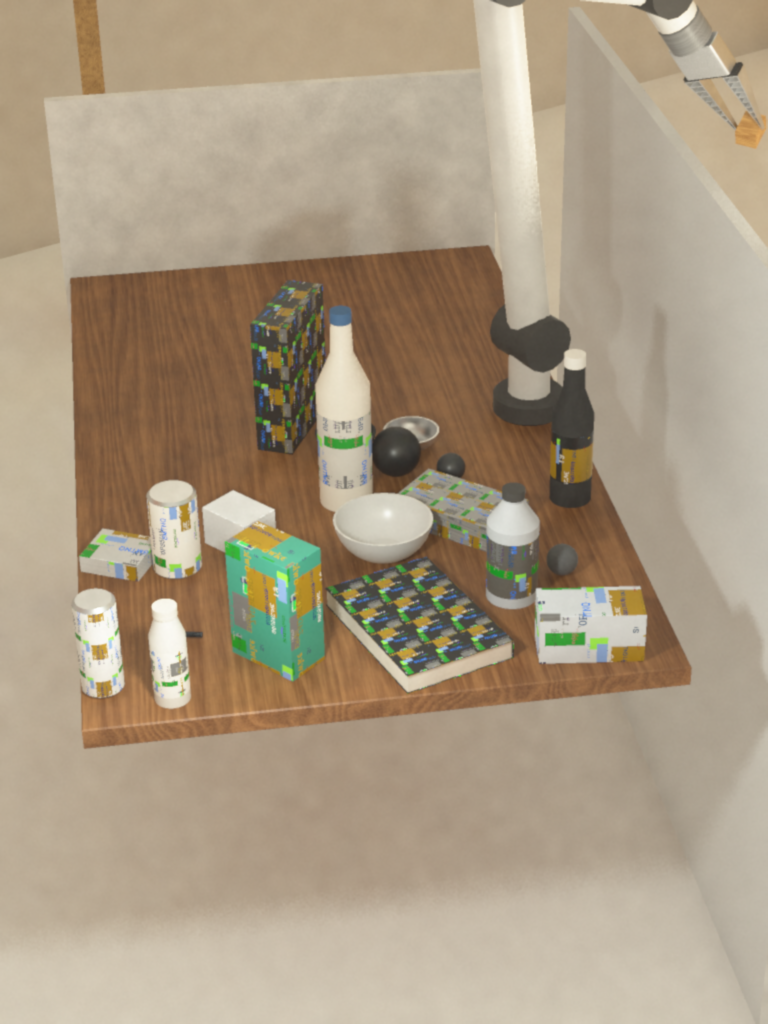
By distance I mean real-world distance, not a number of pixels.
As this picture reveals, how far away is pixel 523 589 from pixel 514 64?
72.8 centimetres

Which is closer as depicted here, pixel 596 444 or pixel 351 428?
pixel 351 428

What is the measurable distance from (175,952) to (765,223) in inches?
119.74

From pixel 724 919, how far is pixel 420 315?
1122 millimetres

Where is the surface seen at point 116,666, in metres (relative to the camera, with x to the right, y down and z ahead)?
(-0.330, 0.191, 2.402)

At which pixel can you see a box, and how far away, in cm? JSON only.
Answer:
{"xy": [590, 625], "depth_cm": 243.2}

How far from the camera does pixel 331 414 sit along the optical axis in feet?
8.864

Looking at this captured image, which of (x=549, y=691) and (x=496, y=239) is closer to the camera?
(x=549, y=691)

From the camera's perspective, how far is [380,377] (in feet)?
10.281

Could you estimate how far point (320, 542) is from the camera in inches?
106.93

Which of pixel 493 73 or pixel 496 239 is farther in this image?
pixel 496 239

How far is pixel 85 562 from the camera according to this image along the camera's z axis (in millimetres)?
2652

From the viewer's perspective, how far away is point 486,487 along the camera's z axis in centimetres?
275.6

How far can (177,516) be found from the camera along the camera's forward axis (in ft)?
8.489

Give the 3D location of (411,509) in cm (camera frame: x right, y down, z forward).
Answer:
(3.8, -0.3, 271.4)

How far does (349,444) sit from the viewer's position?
2.724m

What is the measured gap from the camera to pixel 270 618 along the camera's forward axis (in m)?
2.414

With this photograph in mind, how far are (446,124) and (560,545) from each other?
1.103 meters
